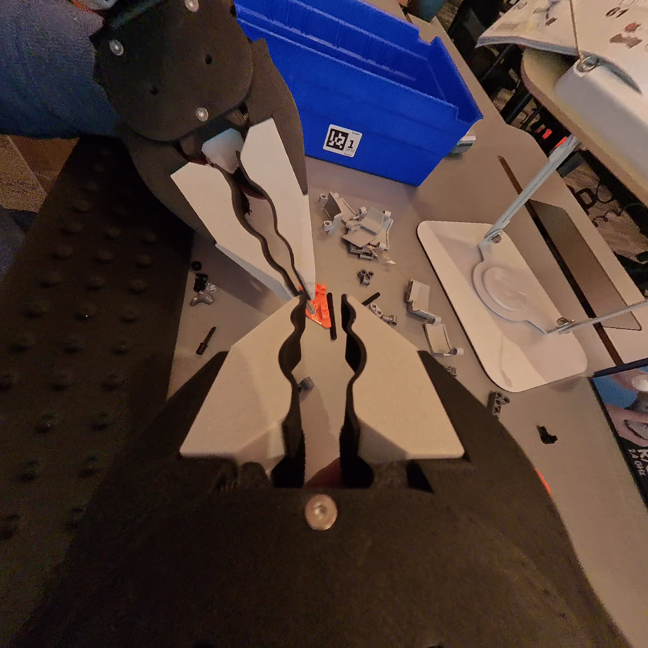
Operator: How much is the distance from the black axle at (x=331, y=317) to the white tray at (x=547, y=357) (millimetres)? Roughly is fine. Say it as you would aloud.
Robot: Two hundred fifty-five millimetres.
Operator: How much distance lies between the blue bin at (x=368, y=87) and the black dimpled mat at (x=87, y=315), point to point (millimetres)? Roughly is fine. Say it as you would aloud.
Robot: Three hundred eighteen millimetres.
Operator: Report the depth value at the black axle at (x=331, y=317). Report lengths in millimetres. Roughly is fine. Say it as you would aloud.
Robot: Two hundred forty-three millimetres.
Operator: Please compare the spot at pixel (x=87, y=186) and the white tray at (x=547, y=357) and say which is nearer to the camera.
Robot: The spot at pixel (x=87, y=186).
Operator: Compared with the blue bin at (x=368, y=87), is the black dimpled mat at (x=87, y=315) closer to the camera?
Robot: Yes.
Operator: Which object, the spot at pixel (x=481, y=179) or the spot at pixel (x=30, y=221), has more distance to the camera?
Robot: The spot at pixel (x=481, y=179).
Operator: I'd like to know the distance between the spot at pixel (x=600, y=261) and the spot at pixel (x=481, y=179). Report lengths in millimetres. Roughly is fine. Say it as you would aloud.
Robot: Two hundred forty-four millimetres.
